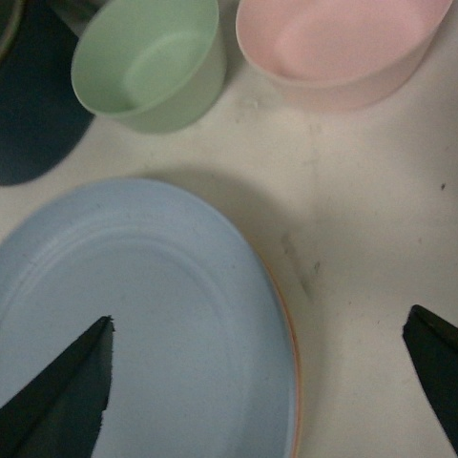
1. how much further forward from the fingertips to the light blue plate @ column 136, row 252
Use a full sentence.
Along where the gripper points, the separation between its tips and the light blue plate @ column 136, row 252 is 13.8 cm.
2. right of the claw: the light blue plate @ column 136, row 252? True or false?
False
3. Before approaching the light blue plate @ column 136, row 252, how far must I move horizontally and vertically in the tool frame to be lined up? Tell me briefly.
Go 5.9 cm left and 6.9 cm down.
